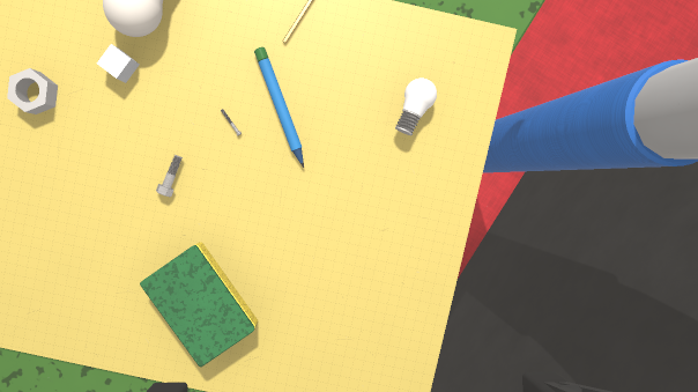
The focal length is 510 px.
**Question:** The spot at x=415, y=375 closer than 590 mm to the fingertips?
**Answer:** Yes

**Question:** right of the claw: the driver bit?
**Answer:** No

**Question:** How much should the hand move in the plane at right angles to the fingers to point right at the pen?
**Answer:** 44 mm to the left / 139 mm up

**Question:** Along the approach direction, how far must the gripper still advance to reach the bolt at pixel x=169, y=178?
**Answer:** 297 mm

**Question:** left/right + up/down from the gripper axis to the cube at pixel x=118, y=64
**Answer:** 177 mm to the left / 169 mm up

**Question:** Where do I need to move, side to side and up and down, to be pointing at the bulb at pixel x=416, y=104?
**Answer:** 71 mm to the right / 136 mm up

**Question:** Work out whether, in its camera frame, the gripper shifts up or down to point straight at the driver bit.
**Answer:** Up

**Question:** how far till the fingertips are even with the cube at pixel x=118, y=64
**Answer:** 283 mm

